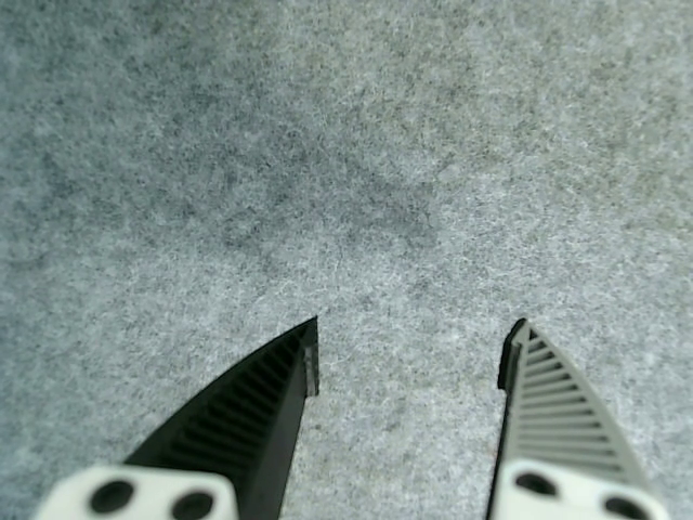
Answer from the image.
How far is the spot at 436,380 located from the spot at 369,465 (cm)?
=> 3.4 centimetres.
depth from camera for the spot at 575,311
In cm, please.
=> 14.3 centimetres.
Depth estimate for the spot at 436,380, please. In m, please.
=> 0.146 metres.
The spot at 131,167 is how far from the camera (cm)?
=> 13.2 centimetres.
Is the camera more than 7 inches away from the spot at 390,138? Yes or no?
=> No.
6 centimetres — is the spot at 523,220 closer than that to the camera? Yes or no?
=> No.
